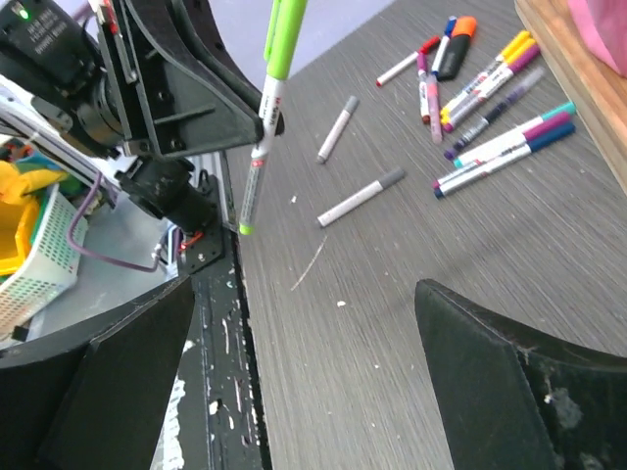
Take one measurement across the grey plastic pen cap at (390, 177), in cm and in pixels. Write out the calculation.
Physical size ≈ 3.1 cm
Opposite edges: (381, 184), (403, 170)
Apparent size = √((403 − 381)² + (184 − 170)²) = 26 px
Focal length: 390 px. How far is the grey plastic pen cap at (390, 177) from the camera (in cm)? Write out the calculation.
Depth = focal length × physical size ÷ apparent size = 390 × 3.1 ÷ 26 = 46.5 cm
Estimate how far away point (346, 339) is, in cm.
38.3
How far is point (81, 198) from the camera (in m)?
0.85
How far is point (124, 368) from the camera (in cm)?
9.5
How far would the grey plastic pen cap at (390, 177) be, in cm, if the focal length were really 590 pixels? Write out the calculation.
Depth = focal length × physical size ÷ apparent size = 590 × 3.1 ÷ 26 = 70.3 cm
